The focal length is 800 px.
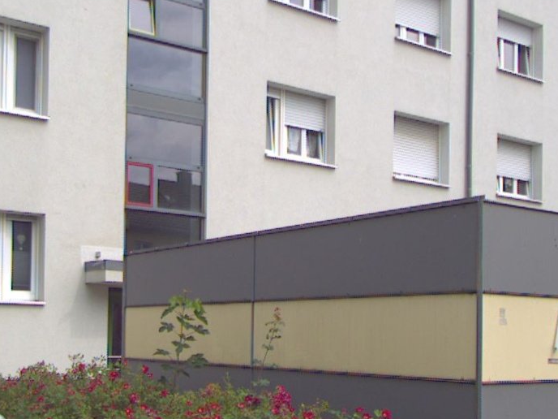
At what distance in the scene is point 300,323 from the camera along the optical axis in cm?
630

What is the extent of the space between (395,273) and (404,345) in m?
0.48

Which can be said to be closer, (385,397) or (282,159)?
(385,397)

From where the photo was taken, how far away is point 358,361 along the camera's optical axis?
581 cm

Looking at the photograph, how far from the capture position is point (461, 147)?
18.9 metres

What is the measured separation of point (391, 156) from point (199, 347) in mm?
11138

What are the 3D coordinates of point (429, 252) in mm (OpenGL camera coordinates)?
(967, -279, -5436)

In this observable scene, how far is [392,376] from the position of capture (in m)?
5.53

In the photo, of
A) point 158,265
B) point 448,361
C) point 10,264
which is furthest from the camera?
point 10,264

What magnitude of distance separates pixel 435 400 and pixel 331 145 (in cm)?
1128

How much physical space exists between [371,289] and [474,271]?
0.91 meters

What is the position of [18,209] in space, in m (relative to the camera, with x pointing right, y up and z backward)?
(-4.04, 0.03, -12.06)

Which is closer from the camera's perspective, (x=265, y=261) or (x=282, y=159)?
(x=265, y=261)

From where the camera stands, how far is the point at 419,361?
5379 millimetres

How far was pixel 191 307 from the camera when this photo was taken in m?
6.35

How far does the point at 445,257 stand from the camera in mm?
5351

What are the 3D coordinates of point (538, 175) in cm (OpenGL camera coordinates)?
(615, 71, -2071)

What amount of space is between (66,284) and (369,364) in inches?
298

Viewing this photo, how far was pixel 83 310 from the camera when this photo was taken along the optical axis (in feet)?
40.5

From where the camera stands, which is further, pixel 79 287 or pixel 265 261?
pixel 79 287

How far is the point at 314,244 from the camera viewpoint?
6.25 metres

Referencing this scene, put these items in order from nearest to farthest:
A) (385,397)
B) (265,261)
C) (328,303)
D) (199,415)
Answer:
(199,415)
(385,397)
(328,303)
(265,261)

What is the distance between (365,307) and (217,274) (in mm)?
1744
